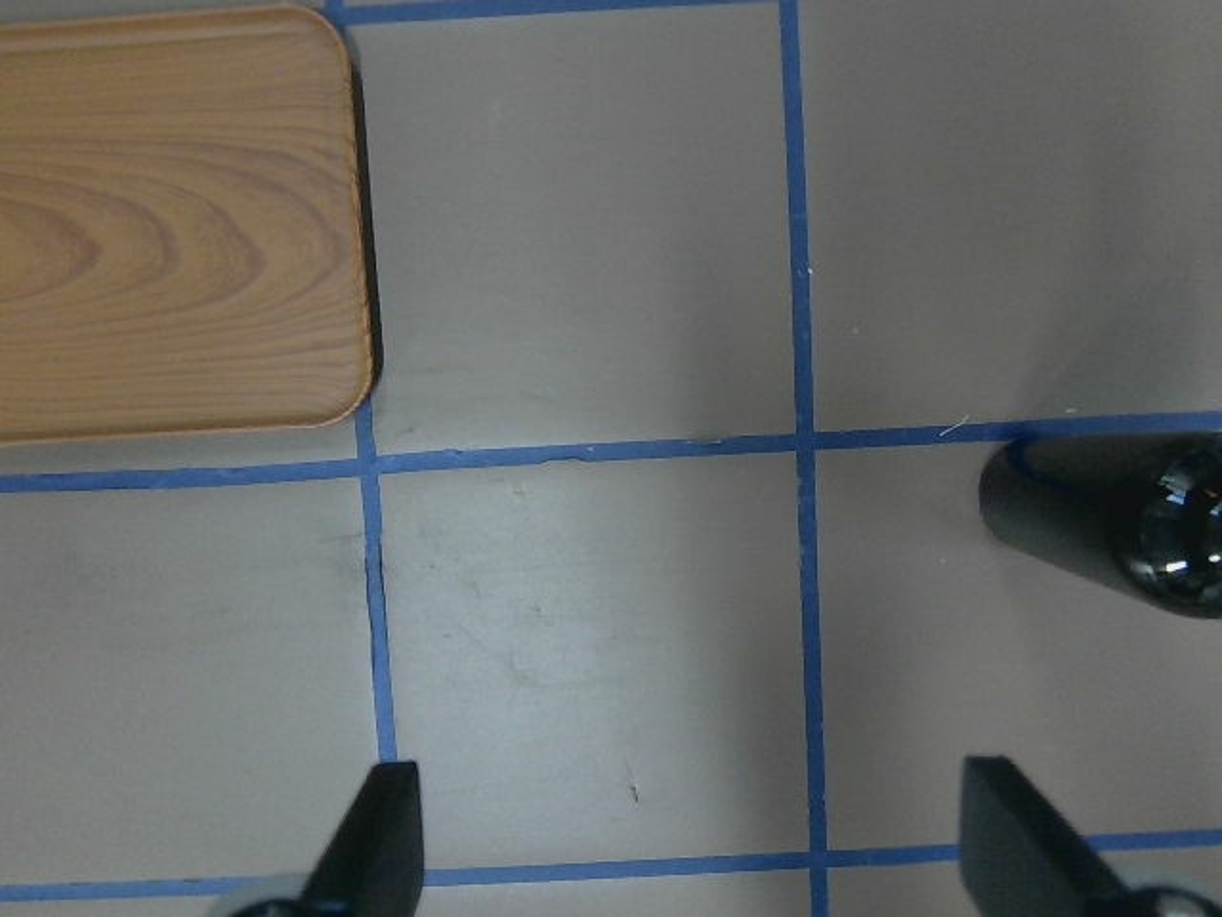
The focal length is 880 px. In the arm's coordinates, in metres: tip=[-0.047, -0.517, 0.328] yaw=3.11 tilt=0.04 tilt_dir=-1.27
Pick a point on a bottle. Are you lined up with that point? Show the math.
Bottle: pixel (1121, 511)
Where the gripper would land: (647, 524)
Gap right in the picture ≈ 0.185 m
Gap up in the picture ≈ 0.022 m
Picture right, in the arm's axes = (cos(yaw), sin(yaw)) = (cos(3.11), sin(3.11)) = (-1.000, 0.032)
Picture up, in the arm's axes = (-sin(yaw), cos(yaw)) = (-0.032, -1.000)
Move = gap right * picture right + gap up * picture up = 0.185 * (-1.000, 0.032) + 0.022 * (-0.032, -1.000) = (-0.186, -0.016) m
New position = tip + move = (-0.047, -0.517) + (-0.186, -0.016) = (-0.233, -0.533) m
Length of the move = sqrt((-0.186)^2 + (-0.016)^2) = 0.187 m
Lined up (within 0.02 m)? 0.187 >= 0.02, so no
